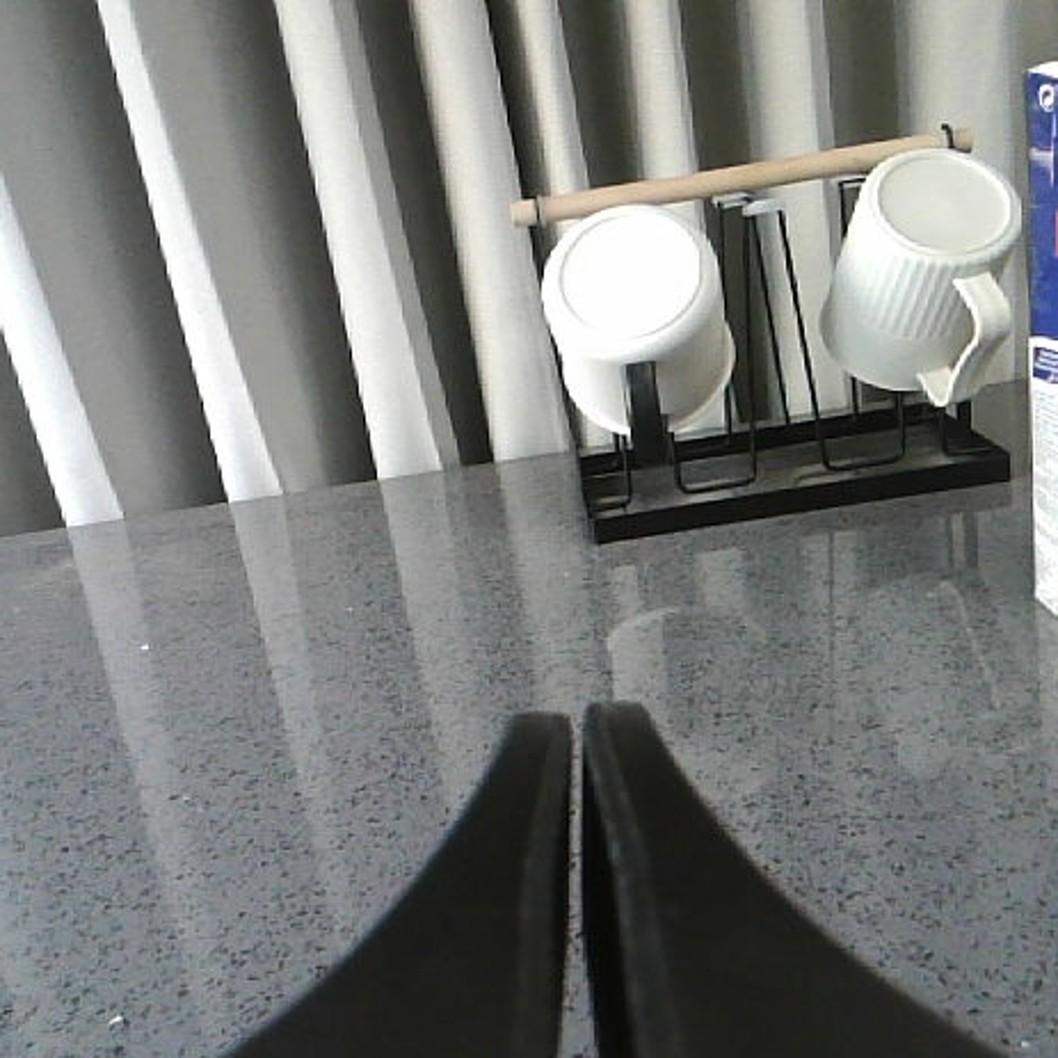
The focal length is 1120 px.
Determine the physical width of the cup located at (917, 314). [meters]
~0.080 meters

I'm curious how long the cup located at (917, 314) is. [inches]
~4.6 inches

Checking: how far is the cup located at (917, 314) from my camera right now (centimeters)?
~53.7 centimeters

